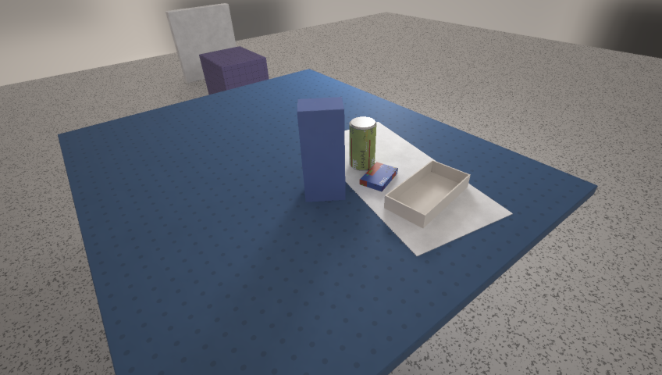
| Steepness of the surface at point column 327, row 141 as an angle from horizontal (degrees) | 90 |
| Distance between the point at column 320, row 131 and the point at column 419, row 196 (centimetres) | 27.6 |
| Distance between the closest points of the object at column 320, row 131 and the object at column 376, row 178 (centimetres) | 3.8 |
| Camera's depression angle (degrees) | 36 |
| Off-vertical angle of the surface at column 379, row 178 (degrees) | 90 |
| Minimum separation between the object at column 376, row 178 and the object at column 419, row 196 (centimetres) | 3.9 |
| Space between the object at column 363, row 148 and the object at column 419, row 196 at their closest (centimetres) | 11.8 |
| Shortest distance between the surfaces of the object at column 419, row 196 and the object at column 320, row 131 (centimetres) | 9.0 |
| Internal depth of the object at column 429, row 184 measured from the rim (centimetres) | 3.2 |
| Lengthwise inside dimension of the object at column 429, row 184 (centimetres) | 18.6 |
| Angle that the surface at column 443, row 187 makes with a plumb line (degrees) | 90 |
